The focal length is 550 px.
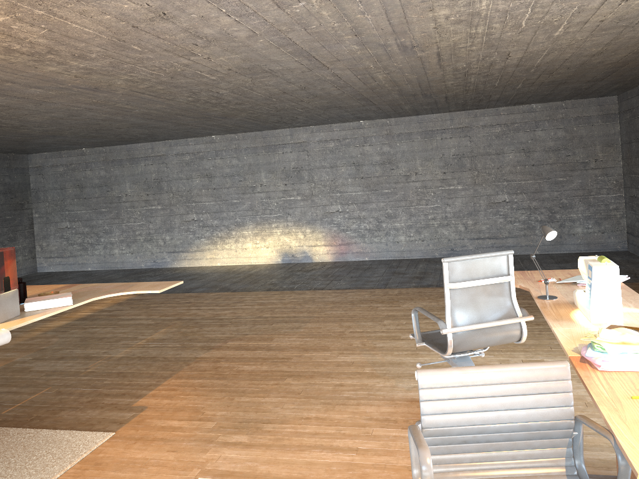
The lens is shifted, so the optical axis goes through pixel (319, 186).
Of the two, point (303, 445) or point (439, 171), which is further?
point (439, 171)

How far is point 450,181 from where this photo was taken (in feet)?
32.4

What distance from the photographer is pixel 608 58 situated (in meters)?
5.70

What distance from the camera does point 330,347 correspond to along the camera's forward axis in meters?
4.89

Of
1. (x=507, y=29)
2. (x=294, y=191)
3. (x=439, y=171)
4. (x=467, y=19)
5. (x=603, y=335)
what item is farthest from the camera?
(x=294, y=191)

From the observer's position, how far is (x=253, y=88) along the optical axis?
19.4 feet

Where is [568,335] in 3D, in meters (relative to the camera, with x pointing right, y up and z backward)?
(1.08, -0.65, -2.39)

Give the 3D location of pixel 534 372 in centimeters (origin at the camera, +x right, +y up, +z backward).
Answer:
(68, -59, -174)

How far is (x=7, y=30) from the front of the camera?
329 centimetres

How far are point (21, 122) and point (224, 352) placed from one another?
438cm

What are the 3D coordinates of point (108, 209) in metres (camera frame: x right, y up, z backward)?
(-4.44, -0.50, -11.62)

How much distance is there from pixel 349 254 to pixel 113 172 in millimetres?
5271

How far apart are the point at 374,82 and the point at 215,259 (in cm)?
626

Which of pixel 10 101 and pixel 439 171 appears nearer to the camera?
pixel 10 101

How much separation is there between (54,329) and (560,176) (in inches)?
315

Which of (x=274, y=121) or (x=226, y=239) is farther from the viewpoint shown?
(x=226, y=239)

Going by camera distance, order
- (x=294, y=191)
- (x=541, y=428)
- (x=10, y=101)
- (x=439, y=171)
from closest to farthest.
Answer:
(x=541, y=428) < (x=10, y=101) < (x=439, y=171) < (x=294, y=191)

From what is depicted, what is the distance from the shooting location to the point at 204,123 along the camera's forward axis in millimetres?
8697

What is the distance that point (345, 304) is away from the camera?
6.51 m

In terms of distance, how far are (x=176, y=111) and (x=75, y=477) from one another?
4948 millimetres

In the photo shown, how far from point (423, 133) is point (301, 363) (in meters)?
6.30

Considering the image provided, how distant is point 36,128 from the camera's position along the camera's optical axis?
7.86 metres

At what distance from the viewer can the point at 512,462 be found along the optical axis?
69.4 inches
